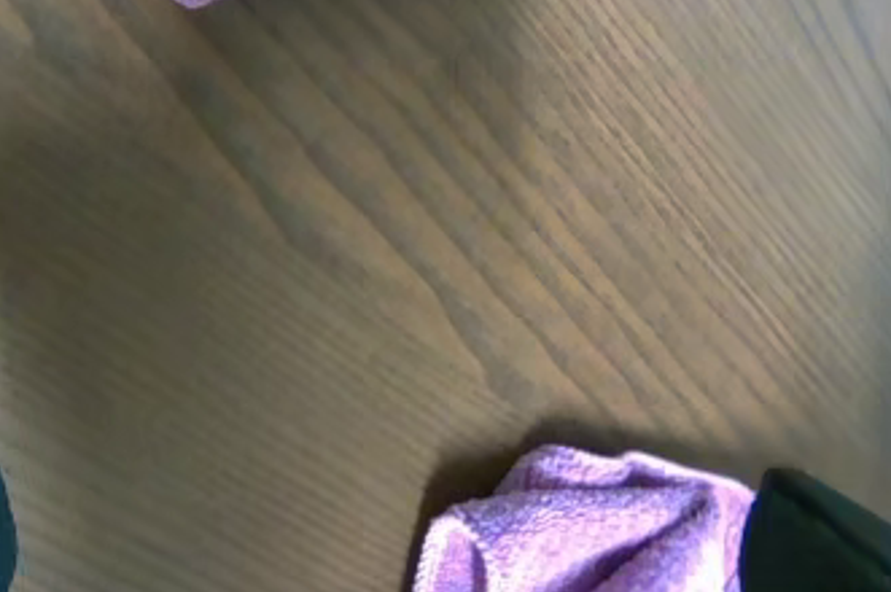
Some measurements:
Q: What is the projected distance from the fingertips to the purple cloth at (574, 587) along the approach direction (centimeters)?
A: 12.6 centimeters more.
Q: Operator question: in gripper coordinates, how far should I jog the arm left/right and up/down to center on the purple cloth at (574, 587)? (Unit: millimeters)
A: Move the gripper 67 millimeters to the right and 163 millimeters down.
